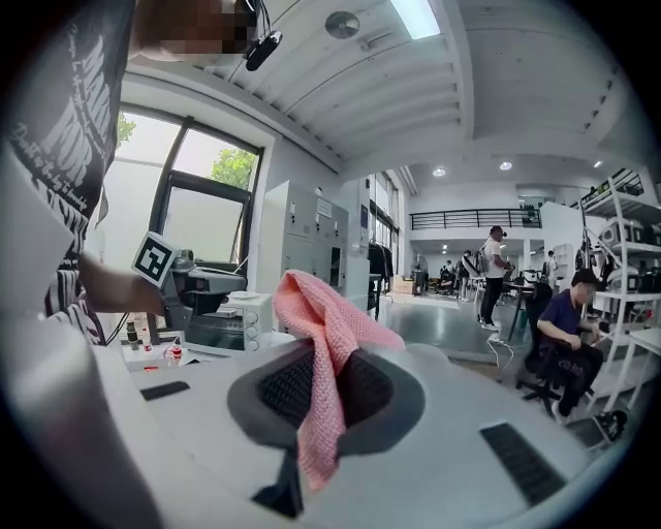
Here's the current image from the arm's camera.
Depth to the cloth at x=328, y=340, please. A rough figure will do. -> Its depth is about 10 centimeters.
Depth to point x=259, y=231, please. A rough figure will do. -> Its depth is about 136 centimeters.
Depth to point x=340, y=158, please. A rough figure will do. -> Its depth is about 215 centimeters.
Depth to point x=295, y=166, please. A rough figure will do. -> Its depth is about 166 centimeters.
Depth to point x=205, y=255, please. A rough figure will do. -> Its depth is about 127 centimeters.
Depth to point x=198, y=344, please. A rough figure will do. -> Its depth is about 53 centimeters.
